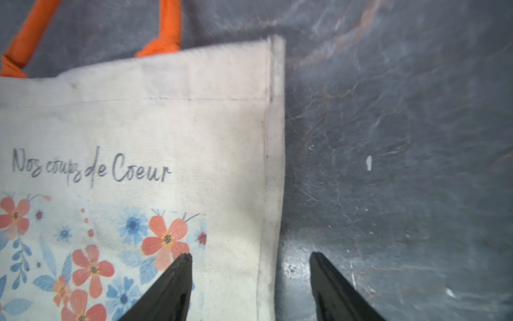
Prompt: How far forward until the jaws are level with the canvas bag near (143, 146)? Use a full sentence.
Response: The approach-axis offset between the TCP and the canvas bag is 6.2 centimetres.

Prompt: The canvas bag is the target. How far do I shift sideways and vertically to align? Use a full sentence.
Response: The end effector points straight at the canvas bag after shifting 8.3 centimetres left and 3.6 centimetres up.

